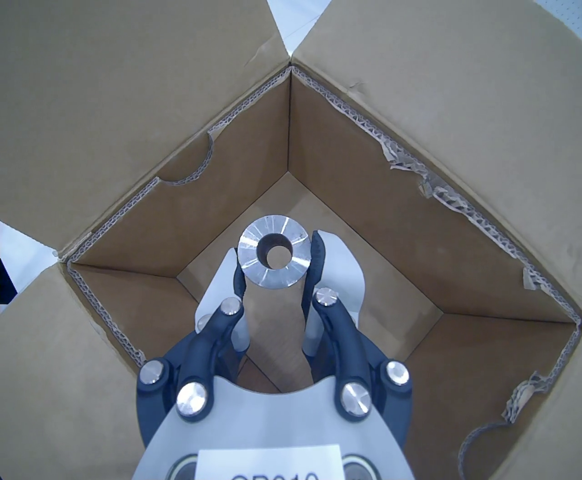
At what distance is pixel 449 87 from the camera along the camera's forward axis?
13.8 cm

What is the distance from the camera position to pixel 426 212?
17.6 centimetres

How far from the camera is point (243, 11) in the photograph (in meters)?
0.131

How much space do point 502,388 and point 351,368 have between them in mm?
192

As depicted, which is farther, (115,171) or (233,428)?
(115,171)

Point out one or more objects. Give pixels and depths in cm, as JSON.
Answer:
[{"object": "open cardboard box", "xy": [364, 195], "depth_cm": 22.2}]

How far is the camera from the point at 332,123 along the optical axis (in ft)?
0.592

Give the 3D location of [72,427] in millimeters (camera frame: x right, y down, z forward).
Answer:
(-128, 110, 124)

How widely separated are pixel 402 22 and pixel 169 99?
173 mm

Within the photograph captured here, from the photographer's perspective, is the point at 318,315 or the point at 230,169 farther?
the point at 230,169

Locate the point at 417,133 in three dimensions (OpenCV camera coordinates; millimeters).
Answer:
(98, -81, 153)

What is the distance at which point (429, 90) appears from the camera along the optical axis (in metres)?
0.144

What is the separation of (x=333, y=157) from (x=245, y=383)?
0.247 meters

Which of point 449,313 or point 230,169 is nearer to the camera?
point 230,169

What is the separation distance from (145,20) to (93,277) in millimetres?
172

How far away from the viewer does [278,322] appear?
284 mm

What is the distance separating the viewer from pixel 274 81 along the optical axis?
171 millimetres

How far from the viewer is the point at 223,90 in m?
0.152
